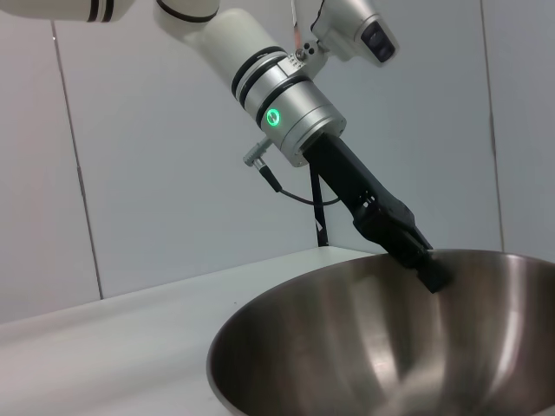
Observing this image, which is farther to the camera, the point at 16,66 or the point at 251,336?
the point at 16,66

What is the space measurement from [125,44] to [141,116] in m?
0.110

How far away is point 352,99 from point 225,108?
0.712ft

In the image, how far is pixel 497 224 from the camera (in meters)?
0.657

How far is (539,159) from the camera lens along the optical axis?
0.587m

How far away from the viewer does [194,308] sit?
71.1 centimetres

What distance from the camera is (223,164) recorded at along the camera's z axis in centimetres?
90.9

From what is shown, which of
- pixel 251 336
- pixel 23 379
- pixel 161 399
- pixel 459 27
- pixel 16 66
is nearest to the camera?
pixel 251 336

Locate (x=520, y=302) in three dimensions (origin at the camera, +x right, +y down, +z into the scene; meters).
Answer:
(0.154, 0.060, 0.344)

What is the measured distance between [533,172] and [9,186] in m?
0.694

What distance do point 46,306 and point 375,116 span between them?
57.7cm

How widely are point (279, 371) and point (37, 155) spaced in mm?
586

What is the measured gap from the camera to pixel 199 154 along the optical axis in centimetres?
88.6

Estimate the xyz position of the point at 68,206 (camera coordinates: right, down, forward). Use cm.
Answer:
(-32.5, -0.4, 80.0)

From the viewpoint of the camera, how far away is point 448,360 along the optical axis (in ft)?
1.196

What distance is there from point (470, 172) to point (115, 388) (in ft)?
1.592

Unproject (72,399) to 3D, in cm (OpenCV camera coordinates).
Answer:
(-18.6, 16.8, 46.8)

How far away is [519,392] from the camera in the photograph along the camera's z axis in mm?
326

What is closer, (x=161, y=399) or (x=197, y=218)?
(x=161, y=399)

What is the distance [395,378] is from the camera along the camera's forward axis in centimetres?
36.8

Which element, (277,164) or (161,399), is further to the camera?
(277,164)

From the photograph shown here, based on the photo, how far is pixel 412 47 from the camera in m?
0.720

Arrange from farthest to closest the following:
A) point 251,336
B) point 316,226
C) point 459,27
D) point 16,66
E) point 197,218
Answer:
point 316,226 → point 197,218 → point 16,66 → point 459,27 → point 251,336
